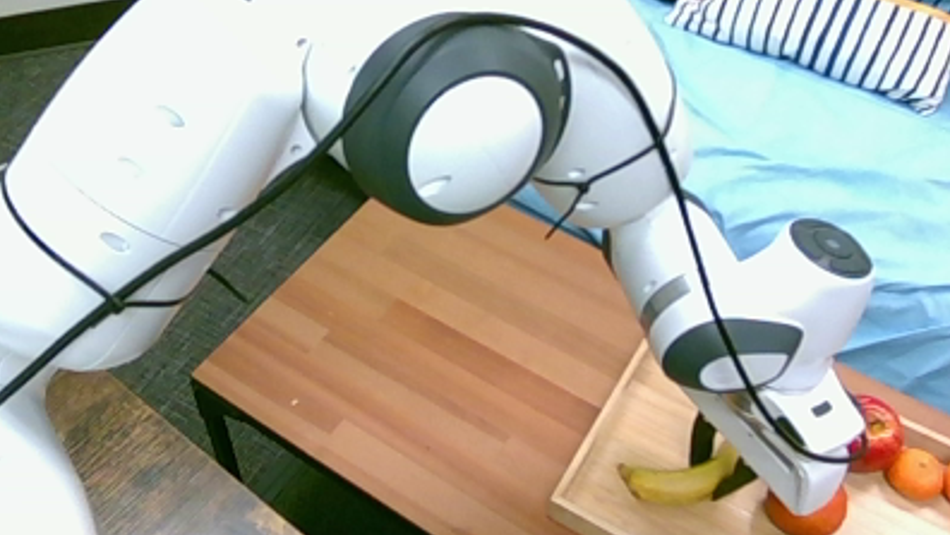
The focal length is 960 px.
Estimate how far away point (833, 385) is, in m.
0.833
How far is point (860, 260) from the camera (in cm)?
74.3
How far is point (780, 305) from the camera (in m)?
0.742
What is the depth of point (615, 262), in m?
0.830
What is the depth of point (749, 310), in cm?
74.0
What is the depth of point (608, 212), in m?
0.586
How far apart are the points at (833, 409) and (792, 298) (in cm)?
14.3
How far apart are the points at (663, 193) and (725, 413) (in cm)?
42.0
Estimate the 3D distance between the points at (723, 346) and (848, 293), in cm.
10.7
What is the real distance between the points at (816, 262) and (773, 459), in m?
0.229
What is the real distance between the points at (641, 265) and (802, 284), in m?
0.125
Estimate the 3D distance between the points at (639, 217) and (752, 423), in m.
0.393
